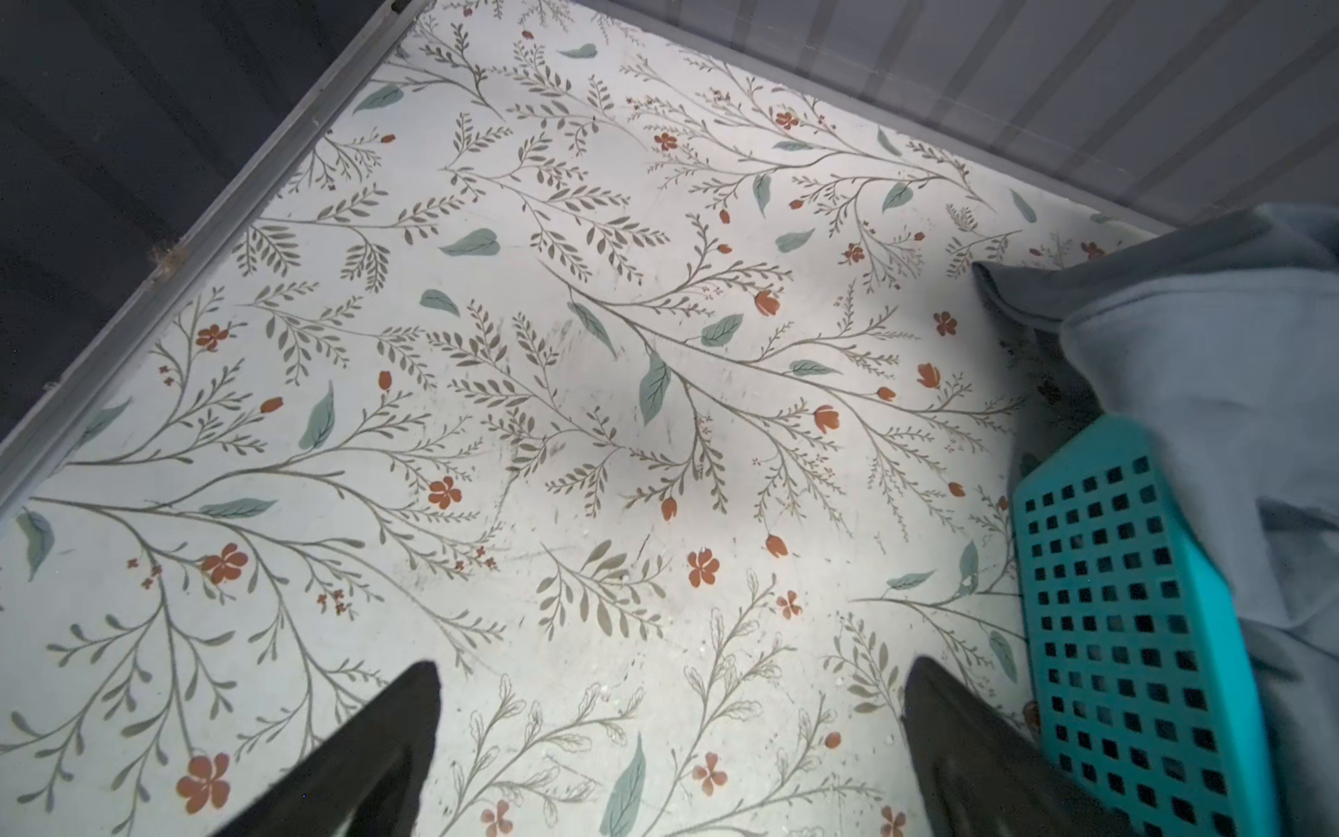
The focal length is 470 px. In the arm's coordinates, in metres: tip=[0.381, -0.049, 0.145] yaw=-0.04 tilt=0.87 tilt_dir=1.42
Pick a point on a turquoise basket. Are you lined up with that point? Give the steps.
Turquoise basket: at (1137, 649)
Where the gripper would land if it went straight down: (626, 658)
Offset right in the picture: about 0.184 m
Offset up in the picture: about 0.003 m
Picture right, in the arm's axes = (cos(yaw), sin(yaw)) = (cos(-0.04), sin(-0.04)) = (0.999, -0.040)
Picture up, in the arm's axes = (-sin(yaw), cos(yaw)) = (0.040, 0.999)
Move = offset right * picture right + offset up * picture up = 0.184 * (0.999, -0.040) + 0.003 * (0.040, 0.999) = (0.184, -0.004) m
Goal = tip + move = (0.381, -0.049) + (0.184, -0.004) = (0.565, -0.053) m
Distance to move = sqrt(0.184^2 + (-0.004)^2) = 0.184 m
Lined up (within 0.02 m)? 0.184 >= 0.02, so no
